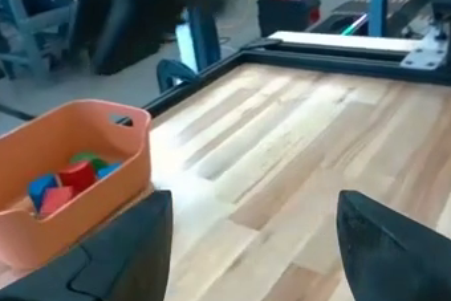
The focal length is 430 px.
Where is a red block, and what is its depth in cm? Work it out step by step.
Pixel: (77, 178)
Edges: (65, 185), (93, 168)
Apparent span = √((93 − 65)² + (185 − 168)²) = 33 px
Real span ≈ 3.6 cm
Depth = focal length × real span ÷ apparent span = 430 × 3.6 ÷ 33 = 46.9 cm
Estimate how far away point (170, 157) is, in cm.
54.0
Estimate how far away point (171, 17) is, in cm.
29.2
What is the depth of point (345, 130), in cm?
53.2
